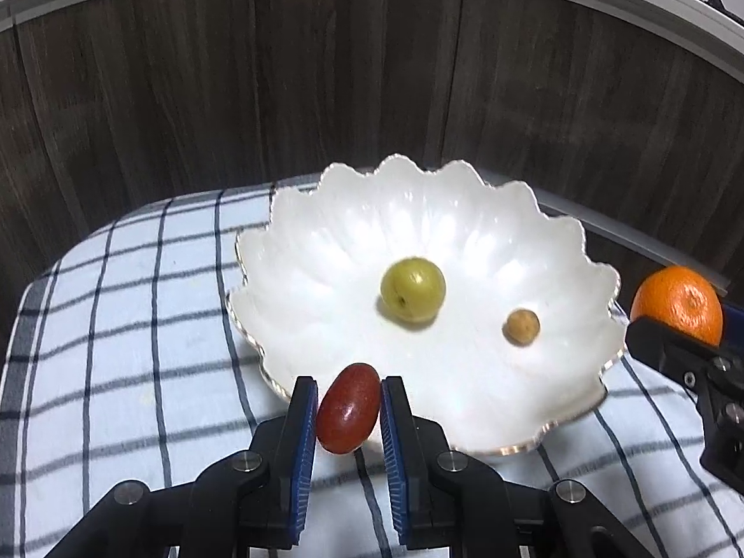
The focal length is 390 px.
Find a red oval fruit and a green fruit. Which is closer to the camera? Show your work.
Red oval fruit: pixel (350, 405), depth ~ 10.8 cm
Green fruit: pixel (410, 284), depth ~ 27.1 cm
Comparison: 10.8 < 27.1
Answer: red oval fruit
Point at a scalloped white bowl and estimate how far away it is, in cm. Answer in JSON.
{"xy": [305, 305], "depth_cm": 30.1}
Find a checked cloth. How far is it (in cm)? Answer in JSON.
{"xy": [131, 376], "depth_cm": 25.5}
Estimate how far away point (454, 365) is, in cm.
27.1
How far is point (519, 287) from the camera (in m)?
0.32
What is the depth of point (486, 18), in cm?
43.1
